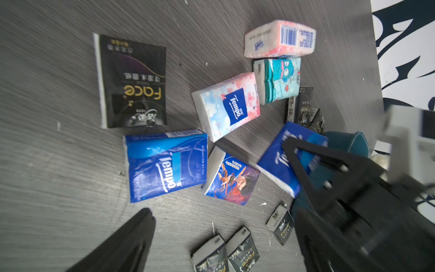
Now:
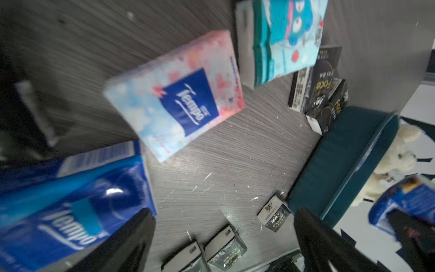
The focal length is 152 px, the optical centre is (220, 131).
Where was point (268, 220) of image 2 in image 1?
[276, 227]
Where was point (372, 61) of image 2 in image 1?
[337, 101]
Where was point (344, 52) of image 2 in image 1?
[316, 91]
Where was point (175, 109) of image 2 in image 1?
[228, 107]
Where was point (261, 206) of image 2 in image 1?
[269, 215]
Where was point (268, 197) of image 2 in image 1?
[274, 206]
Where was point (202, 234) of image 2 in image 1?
[223, 230]
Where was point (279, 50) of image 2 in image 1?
[277, 84]
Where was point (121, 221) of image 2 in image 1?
[189, 178]
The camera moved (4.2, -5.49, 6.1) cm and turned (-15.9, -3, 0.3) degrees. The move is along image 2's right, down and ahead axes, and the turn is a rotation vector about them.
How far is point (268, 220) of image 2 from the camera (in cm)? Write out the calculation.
Same point in image 1: (276, 227)
Lens distortion: small, but non-square pixels can throw off triangulation
Depth by eye: about 24.9 cm
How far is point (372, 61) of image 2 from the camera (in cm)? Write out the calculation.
Same point in image 1: (337, 101)
Lens distortion: small, but non-square pixels can throw off triangulation
Depth by eye: about 26.6 cm
